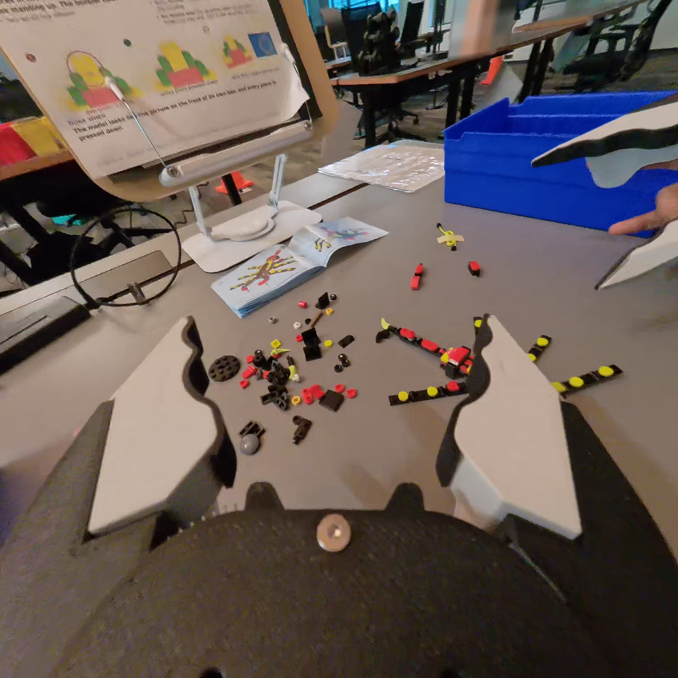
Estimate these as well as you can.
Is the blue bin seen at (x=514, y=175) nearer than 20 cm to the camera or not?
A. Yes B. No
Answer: B.
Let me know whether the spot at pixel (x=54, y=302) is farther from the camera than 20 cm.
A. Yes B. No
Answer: A.
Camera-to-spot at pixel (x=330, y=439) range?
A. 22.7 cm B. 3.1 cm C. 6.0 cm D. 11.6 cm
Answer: A.
